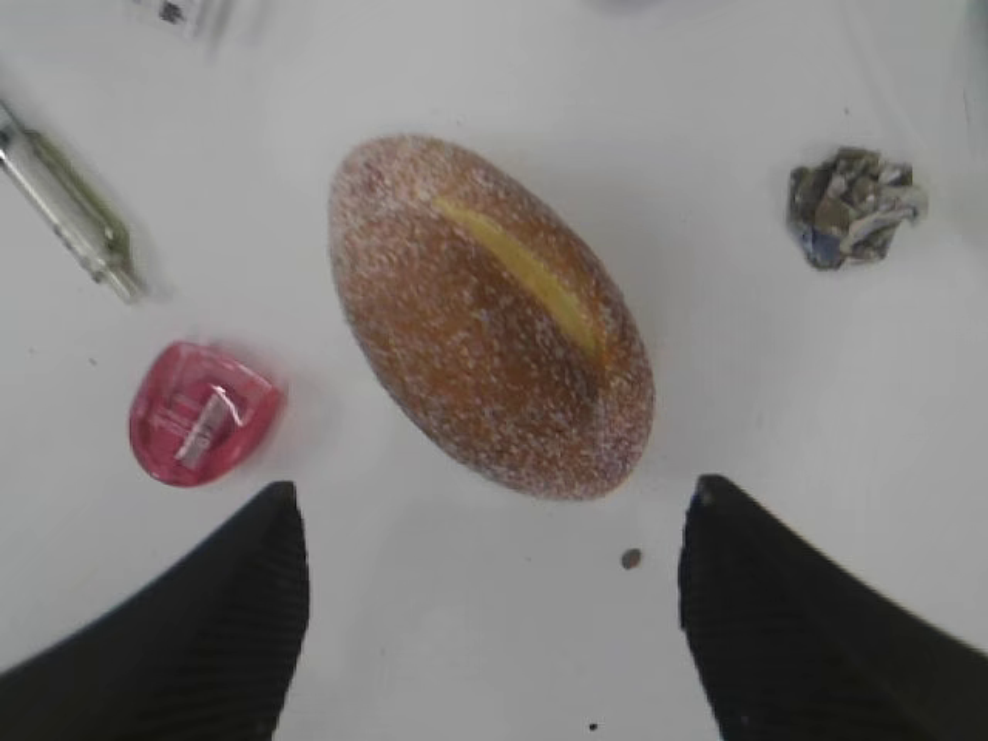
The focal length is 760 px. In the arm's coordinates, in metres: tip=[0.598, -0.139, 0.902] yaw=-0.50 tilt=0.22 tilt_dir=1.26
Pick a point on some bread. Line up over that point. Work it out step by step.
Bread: at (487, 317)
Spot straight below the gripper: (494, 402)
Gap right in the image ≈ -0.002 m
Gap up in the image ≈ 0.020 m
Image right, in the arm's axes = (cos(yaw), sin(yaw)) = (cos(-0.50), sin(-0.50)) = (0.878, -0.479)
Image up, in the arm's axes = (-sin(yaw), cos(yaw)) = (0.479, 0.878)
Move = gap right × image right + gap up × image up = -0.002 × (0.878, -0.479) + 0.020 × (0.479, 0.878) = (0.008, 0.019) m
Goal = tip + move = (0.598, -0.139) + (0.008, 0.019) = (0.606, -0.120) m
Length of the move = √(0.008² + 0.019²) = 0.021 m
Lined up before the move (within 0.02 m)? 0.021 ≥ 0.02, so no
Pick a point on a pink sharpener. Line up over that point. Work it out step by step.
Pink sharpener: at (201, 414)
Spot straight below the gripper: (494, 402)
Gap right in the image ≈ -0.087 m
Gap up in the image ≈ -0.018 m
Image right, in the arm's axes = (cos(yaw), sin(yaw)) = (cos(-0.50), sin(-0.50)) = (0.878, -0.479)
Image up, in the arm's axes = (-sin(yaw), cos(yaw)) = (0.479, 0.878)
Move = gap right × image right + gap up × image up = -0.087 × (0.878, -0.479) + (-0.018) × (0.479, 0.878) = (-0.085, 0.026) m
Goal = tip + move = (0.598, -0.139) + (-0.085, 0.026) = (0.513, -0.113) m
Length of the move = √((-0.085)² + 0.026²) = 0.089 m
Lined up before the move (within 0.02 m)? 0.089 ≥ 0.02, so no
